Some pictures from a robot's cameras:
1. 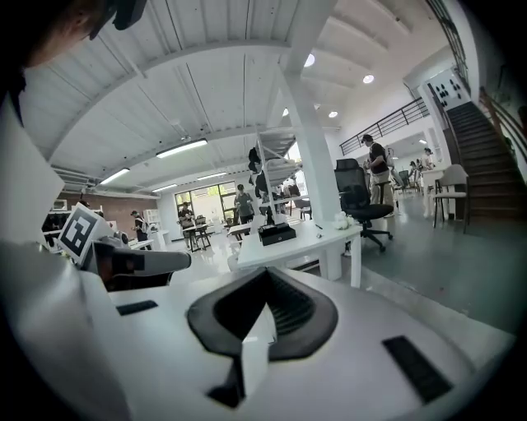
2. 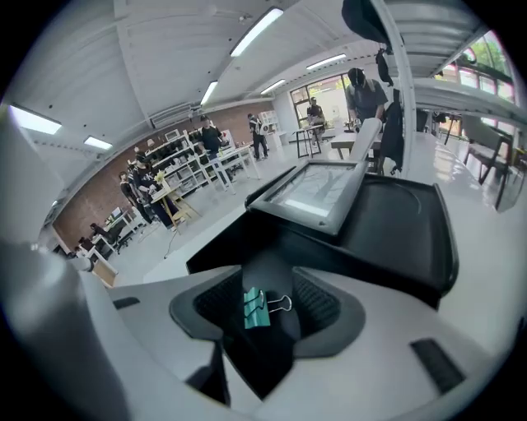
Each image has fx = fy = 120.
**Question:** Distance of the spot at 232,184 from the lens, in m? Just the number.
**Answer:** 3.07

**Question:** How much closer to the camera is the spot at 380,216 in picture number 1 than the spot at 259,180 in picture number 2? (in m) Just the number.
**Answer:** 1.64

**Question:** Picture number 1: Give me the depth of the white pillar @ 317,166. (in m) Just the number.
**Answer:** 1.15

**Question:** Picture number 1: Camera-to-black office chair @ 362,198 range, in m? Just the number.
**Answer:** 1.43

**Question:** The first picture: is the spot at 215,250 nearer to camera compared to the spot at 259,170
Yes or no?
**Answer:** no

